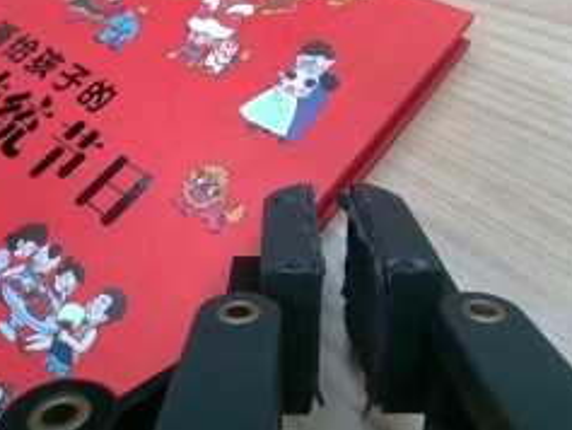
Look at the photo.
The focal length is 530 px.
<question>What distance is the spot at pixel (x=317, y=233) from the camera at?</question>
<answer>I'd estimate 8.0 cm.</answer>
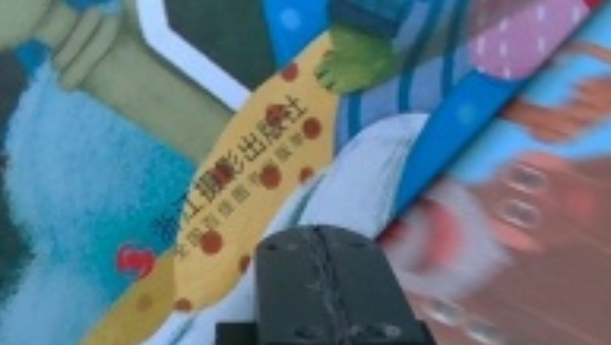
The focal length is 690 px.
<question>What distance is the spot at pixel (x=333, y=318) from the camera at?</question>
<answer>I'd estimate 7.6 cm.</answer>
